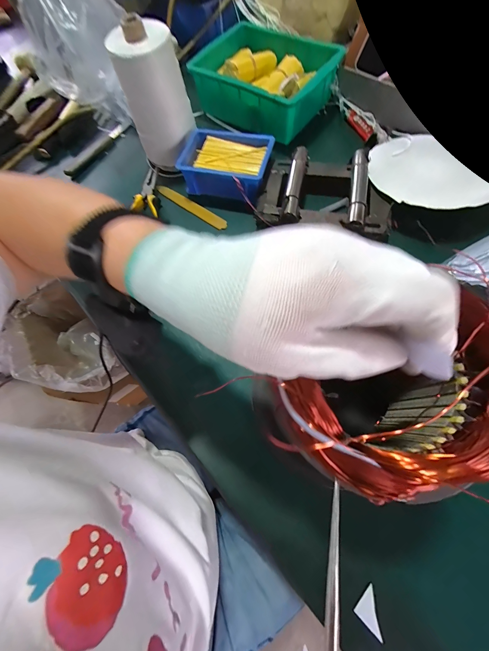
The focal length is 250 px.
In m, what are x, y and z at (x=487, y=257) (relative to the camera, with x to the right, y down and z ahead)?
(0.319, -0.089, 0.324)

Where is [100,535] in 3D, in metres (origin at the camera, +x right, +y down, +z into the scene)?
(-0.108, 0.159, 0.185)

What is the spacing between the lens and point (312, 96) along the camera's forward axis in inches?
17.24

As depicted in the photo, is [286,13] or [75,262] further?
[286,13]

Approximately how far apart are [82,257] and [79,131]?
567 millimetres

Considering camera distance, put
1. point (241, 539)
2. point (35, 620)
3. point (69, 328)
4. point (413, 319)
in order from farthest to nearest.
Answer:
point (69, 328) → point (241, 539) → point (35, 620) → point (413, 319)

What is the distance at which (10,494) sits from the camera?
15.3cm

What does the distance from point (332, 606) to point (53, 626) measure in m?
0.161

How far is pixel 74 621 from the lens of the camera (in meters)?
0.151

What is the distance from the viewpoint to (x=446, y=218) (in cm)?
37.3

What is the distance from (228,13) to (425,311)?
809 millimetres

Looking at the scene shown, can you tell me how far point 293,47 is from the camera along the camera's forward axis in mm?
488

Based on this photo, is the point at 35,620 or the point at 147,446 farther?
the point at 147,446

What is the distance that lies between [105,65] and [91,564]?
26.85 inches

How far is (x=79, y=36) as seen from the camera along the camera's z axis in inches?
13.54

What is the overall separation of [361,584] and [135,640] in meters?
0.204

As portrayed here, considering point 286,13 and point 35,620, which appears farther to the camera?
point 286,13

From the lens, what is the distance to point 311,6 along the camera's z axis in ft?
1.608

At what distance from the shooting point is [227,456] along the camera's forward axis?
0.295 meters

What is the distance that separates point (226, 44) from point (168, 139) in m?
0.250

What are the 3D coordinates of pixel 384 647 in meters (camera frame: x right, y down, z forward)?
(0.124, 0.287, 0.219)

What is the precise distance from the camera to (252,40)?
0.504m

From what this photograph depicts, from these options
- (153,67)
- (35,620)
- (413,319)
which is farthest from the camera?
(153,67)
